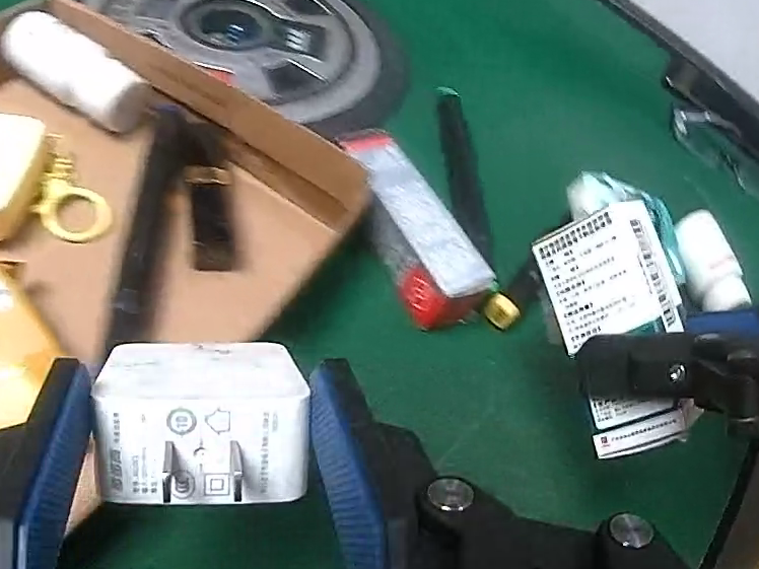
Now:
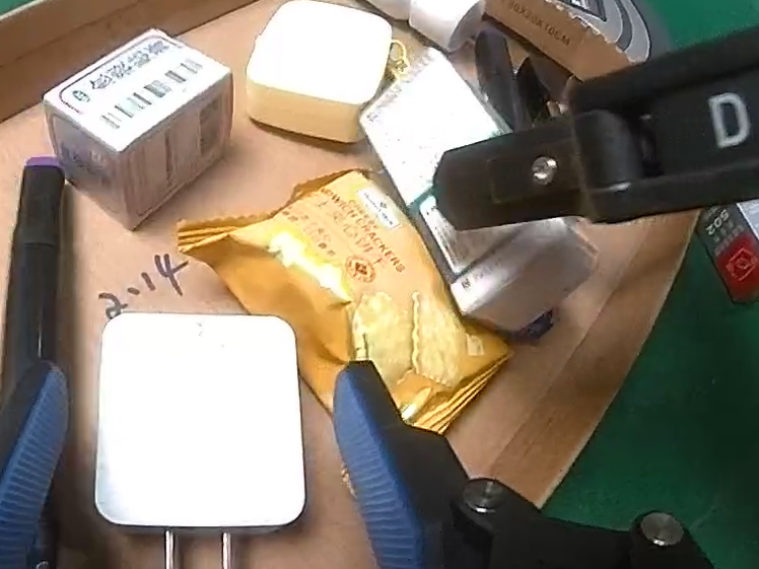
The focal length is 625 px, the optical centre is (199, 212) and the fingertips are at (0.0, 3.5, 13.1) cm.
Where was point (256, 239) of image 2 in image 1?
out of view
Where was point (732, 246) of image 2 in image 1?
[408, 277]
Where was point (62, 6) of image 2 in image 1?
out of view
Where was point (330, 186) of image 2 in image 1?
out of view
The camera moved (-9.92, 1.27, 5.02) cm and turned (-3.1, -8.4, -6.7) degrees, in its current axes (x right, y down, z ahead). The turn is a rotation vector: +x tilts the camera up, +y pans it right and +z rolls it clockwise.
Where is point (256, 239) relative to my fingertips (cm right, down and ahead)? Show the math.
Same point in image 1: out of view, so can't triangulate
Depth by eye ≈ 15.0 cm
Right of the camera = (x - centre x) * depth / focal length = (256 - 199) * 15.0 / 625 = 1.4 cm
Down from the camera = (y - centre y) * depth / focal length = (239 - 212) * 15.0 / 625 = 0.6 cm
From the fingertips = (right, down, depth) - fingertips = (1.4, 0.6, 15.0) - (0.0, 3.5, 13.1) = (1.4, -2.9, 1.9) cm
Would closing now pinch that exact spot? no
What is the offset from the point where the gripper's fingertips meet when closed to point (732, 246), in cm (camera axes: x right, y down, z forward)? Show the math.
Same point in image 1: (408, 277)
Lens distortion: too large to triangulate
Depth by eye ≈ 18.8 cm
Right of the camera ≈ 22.0 cm
Down from the camera ≈ 1.4 cm
From the fingertips = (right, down, depth) - fingertips = (22.0, 1.4, 18.8) - (0.0, 3.5, 13.1) = (22.0, -2.1, 5.7) cm
Would closing now pinch that exact spot? no
